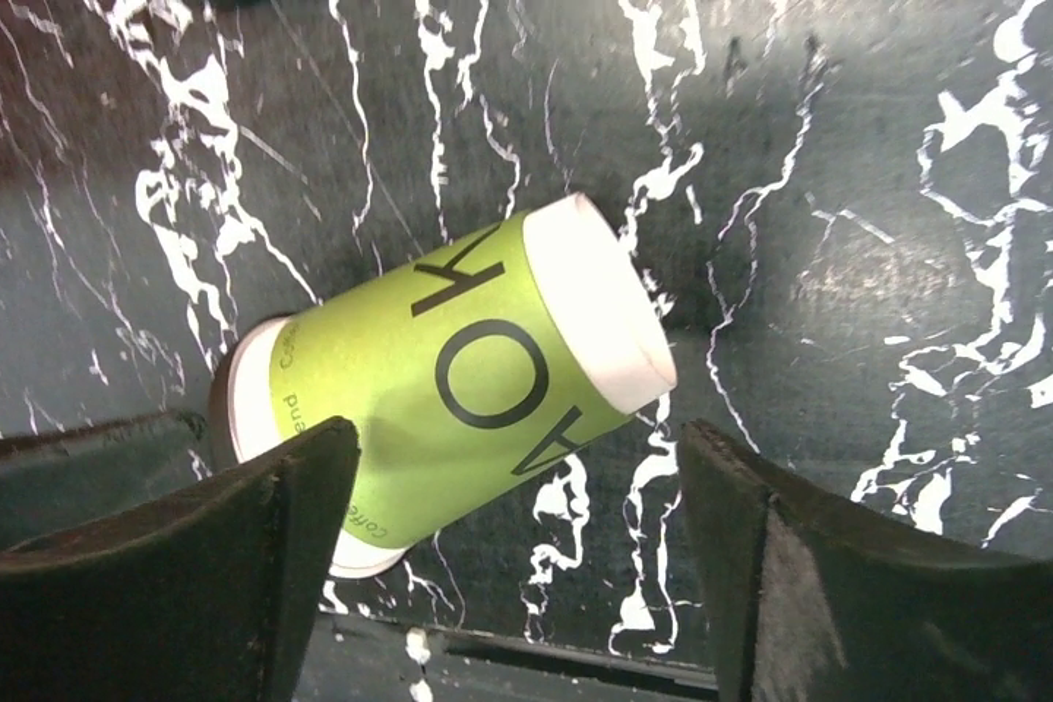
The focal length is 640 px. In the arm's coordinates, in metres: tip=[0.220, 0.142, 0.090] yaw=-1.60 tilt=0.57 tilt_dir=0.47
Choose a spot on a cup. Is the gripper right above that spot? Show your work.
Cup: pixel (465, 366)
Where the gripper would land: (523, 416)
Offset right in the image ≈ -0.014 m
Offset up in the image ≈ 0.013 m
Image right, in the arm's axes = (cos(yaw), sin(yaw)) = (cos(-1.60), sin(-1.60)) = (-0.029, -1.000)
Image up, in the arm's axes = (-sin(yaw), cos(yaw)) = (1.000, -0.029)
Move = offset right × image right + offset up × image up = -0.014 × (-0.029, -1.000) + 0.013 × (1.000, -0.029) = (0.013, 0.014) m
Target = tip + move = (0.220, 0.142) + (0.013, 0.014) = (0.233, 0.156) m
Length of the move = √(0.013² + 0.014²) = 0.019 m
Lined up (within 0.02 m)? 0.019 < 0.02, so yes
